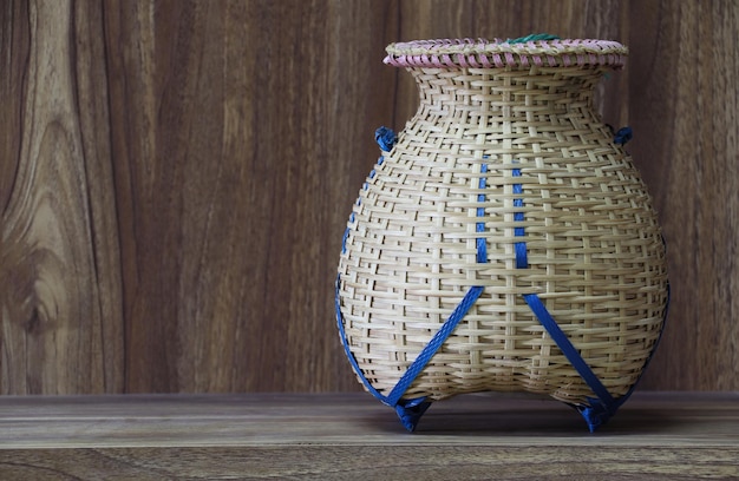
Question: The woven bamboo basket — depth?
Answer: 851 mm

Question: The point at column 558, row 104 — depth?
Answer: 885 mm

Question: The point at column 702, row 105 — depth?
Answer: 1021 mm

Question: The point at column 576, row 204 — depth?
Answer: 859 mm

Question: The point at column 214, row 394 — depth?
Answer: 1028 mm

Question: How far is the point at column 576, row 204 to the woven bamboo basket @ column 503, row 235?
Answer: 42 mm

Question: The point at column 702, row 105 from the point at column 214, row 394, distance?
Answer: 344 mm

